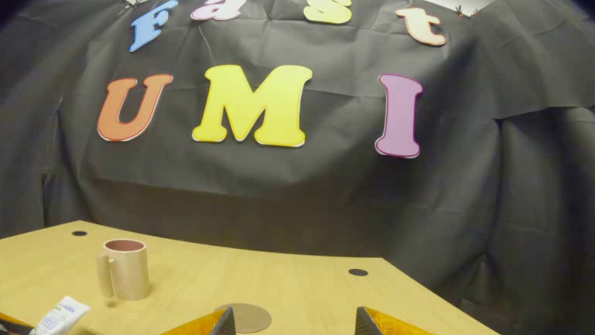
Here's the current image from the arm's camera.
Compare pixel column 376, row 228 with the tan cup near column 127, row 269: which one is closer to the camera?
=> The tan cup near column 127, row 269
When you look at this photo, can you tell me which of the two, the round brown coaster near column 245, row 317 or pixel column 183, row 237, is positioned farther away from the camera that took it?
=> Pixel column 183, row 237
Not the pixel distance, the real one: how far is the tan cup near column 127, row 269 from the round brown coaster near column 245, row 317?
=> About 22.4 centimetres
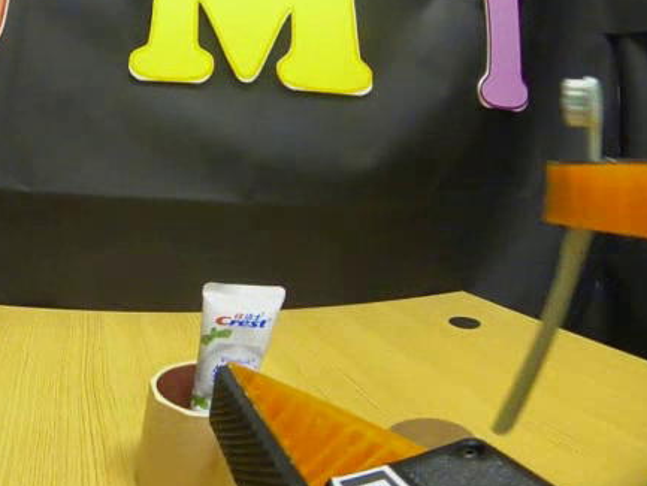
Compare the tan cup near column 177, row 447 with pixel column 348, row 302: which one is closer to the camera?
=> The tan cup near column 177, row 447
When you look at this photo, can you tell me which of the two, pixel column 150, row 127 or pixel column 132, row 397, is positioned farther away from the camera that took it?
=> Pixel column 150, row 127
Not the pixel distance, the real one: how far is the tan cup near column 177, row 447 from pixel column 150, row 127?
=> About 45.2 centimetres
